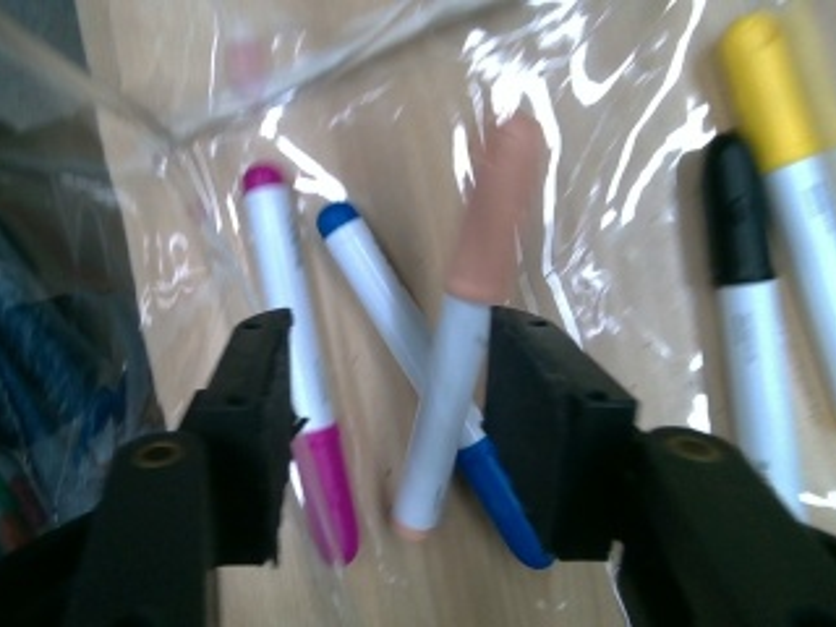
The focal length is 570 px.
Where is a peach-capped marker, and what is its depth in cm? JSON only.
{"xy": [510, 160], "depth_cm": 19.0}
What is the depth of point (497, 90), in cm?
19.0
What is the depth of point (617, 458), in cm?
6.9
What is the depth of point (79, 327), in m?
0.263
